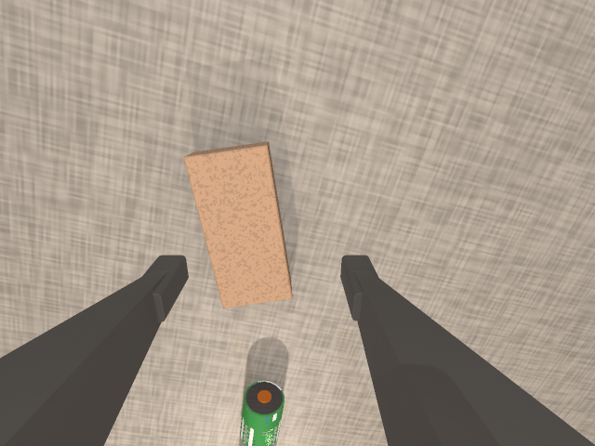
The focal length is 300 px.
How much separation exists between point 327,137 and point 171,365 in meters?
0.220

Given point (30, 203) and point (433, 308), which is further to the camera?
point (433, 308)

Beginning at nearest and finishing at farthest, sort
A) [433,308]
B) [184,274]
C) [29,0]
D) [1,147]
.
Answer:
[184,274]
[29,0]
[1,147]
[433,308]

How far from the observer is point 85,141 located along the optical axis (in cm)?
18.8

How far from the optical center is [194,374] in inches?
10.08

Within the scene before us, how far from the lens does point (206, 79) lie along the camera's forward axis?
0.588ft

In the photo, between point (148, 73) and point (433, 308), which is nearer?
point (148, 73)

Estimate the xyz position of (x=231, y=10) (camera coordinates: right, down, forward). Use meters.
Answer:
(-0.037, -0.117, 0.168)

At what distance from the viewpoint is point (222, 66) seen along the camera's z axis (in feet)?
0.582

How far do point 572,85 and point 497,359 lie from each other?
0.721 ft

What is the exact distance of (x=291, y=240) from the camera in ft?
0.715

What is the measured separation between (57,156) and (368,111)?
19.6cm

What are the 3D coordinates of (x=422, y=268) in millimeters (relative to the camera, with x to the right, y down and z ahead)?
(95, 34, 231)

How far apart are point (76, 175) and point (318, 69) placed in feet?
0.543

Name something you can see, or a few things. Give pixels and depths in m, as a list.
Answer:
- box (241, 222): 0.186 m
- battery (261, 414): 0.232 m

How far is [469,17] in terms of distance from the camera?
0.575 ft

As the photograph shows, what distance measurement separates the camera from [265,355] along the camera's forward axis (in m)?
0.253

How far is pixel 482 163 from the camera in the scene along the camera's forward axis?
0.674 feet
